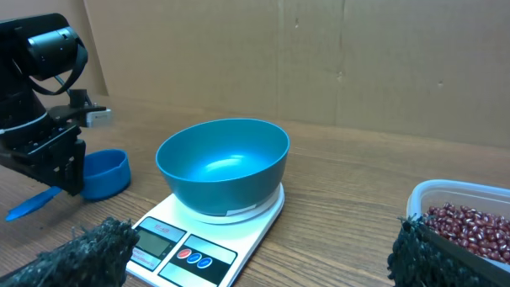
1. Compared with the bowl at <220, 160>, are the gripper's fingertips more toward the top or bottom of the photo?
bottom
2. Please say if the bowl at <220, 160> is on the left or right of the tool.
left
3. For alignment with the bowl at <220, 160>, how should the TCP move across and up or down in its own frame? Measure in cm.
7.2 cm left and 14.0 cm down
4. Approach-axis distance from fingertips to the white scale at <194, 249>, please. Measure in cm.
roughly 14.9 cm
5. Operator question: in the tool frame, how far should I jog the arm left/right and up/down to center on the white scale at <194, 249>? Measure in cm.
8.0 cm left and 17.0 cm down
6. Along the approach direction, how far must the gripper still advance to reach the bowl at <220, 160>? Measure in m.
roughly 0.295 m
